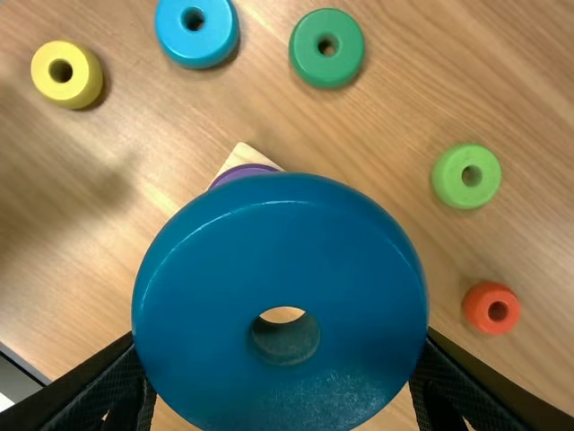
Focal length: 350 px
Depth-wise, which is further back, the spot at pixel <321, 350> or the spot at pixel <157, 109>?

spot at pixel <157, 109>

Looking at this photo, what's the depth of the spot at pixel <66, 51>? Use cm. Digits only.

25.4

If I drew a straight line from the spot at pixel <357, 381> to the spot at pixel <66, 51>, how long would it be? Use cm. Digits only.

29.5

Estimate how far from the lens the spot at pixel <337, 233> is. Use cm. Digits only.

6.9

